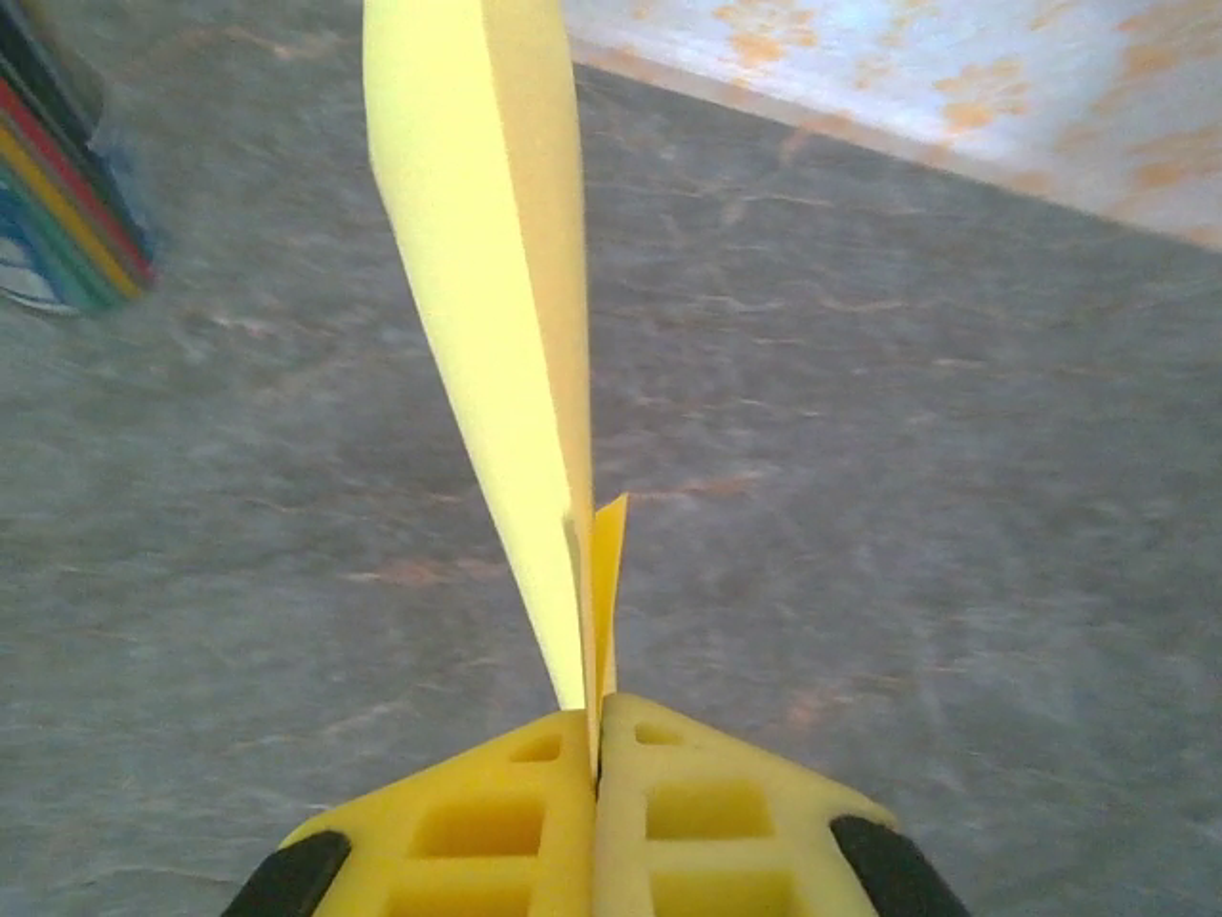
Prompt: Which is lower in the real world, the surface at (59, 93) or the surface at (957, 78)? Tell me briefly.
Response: It's the surface at (957, 78).

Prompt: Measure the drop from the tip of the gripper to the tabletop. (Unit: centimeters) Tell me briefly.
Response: I'd estimate 19.2 cm.

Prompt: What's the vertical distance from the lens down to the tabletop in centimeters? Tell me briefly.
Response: It's 28.8 cm up.

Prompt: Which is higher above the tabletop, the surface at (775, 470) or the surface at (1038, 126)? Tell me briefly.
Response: It's the surface at (1038, 126).

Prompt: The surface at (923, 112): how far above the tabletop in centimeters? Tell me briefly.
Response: Its height is 1.9 cm.

